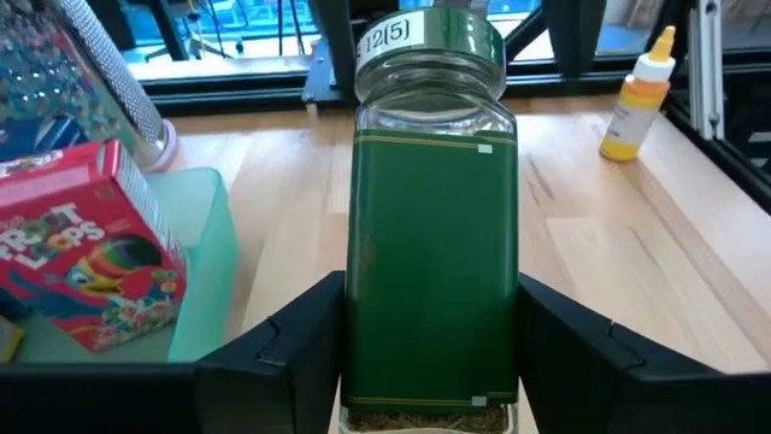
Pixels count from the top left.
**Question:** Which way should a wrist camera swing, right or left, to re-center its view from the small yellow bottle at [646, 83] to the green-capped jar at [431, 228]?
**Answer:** left

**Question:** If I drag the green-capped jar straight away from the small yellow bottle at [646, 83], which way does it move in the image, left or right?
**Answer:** left

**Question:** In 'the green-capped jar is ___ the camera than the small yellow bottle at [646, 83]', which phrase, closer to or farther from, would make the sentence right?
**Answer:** closer to

